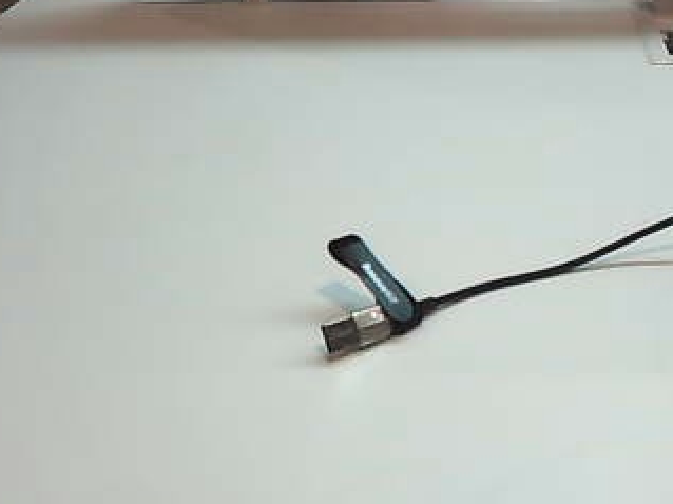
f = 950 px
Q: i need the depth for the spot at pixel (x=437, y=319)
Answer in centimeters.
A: 39.4 centimeters
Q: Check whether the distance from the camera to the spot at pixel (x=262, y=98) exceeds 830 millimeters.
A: nope
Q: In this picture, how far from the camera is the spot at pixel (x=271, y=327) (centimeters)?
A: 40.2 centimeters
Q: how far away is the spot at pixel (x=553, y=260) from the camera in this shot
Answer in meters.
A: 0.424 meters
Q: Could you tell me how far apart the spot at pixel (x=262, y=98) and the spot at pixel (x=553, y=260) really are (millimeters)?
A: 268 millimeters
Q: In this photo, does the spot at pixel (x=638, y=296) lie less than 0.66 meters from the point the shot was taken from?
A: yep
